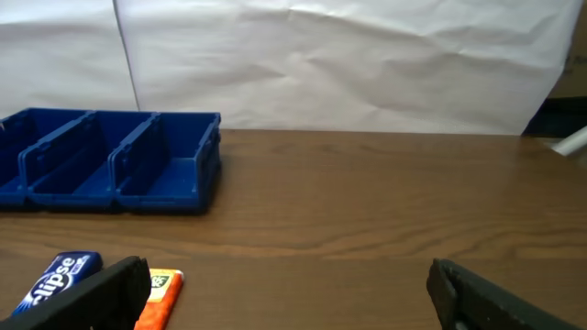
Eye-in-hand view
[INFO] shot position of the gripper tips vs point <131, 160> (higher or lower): lower
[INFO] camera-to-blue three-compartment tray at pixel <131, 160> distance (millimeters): 368
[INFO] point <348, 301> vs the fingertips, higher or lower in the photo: lower
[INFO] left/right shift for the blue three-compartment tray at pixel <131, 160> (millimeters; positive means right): -202
